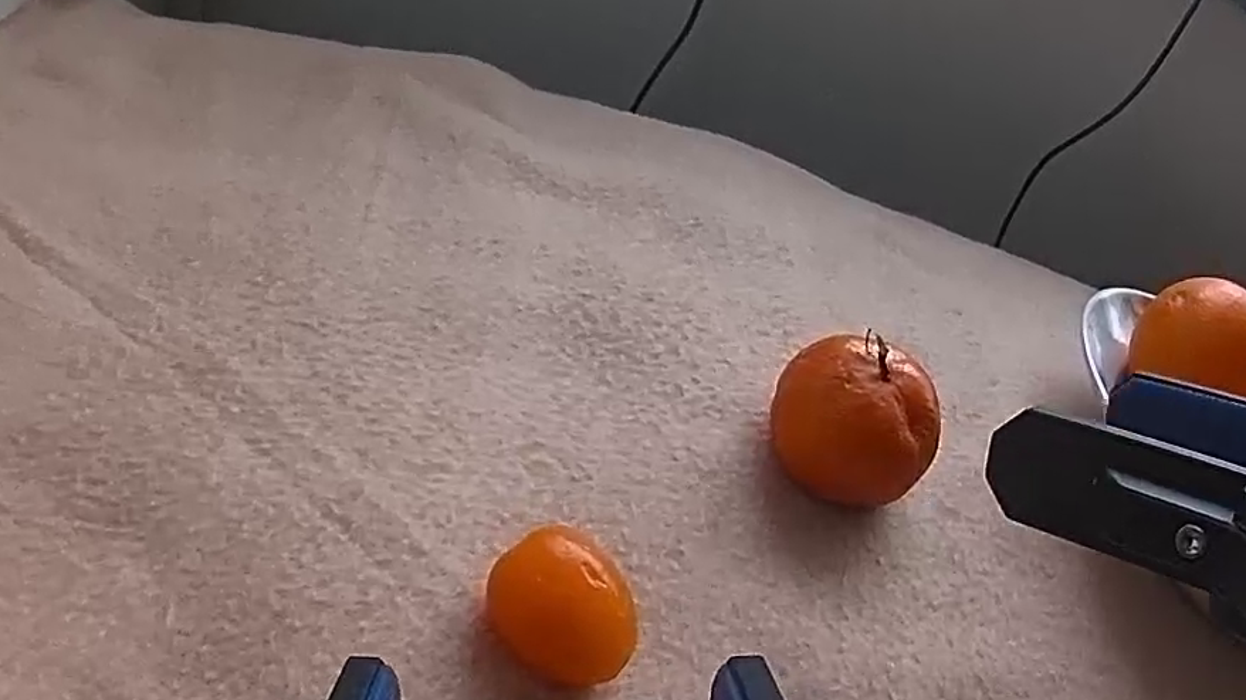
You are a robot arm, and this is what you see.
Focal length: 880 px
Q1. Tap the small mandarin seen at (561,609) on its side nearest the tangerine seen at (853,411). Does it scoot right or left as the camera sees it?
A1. left

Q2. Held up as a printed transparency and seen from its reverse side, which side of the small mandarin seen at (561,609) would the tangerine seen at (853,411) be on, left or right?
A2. left

